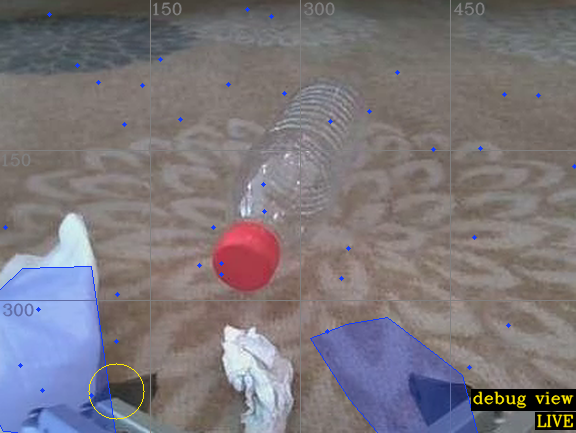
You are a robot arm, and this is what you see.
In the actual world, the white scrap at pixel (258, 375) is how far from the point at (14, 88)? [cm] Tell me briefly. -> Approximately 50.4 centimetres.
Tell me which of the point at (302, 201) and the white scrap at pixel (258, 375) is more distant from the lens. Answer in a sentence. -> The farther one is the point at (302, 201).
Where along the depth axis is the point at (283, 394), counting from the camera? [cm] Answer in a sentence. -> It's roughly 22.0 centimetres from the lens.
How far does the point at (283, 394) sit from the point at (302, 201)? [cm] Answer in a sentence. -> That's roughly 11.9 centimetres.
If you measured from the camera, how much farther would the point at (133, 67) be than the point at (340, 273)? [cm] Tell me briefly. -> Around 35.7 centimetres, I think.
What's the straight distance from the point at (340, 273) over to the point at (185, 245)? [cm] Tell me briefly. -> Straight line: 9.5 centimetres.
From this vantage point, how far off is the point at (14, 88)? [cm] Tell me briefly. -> 58.5 centimetres or so.
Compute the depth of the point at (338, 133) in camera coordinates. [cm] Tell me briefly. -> Around 35.5 centimetres.
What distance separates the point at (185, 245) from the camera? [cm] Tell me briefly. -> About 33.2 centimetres from the camera.
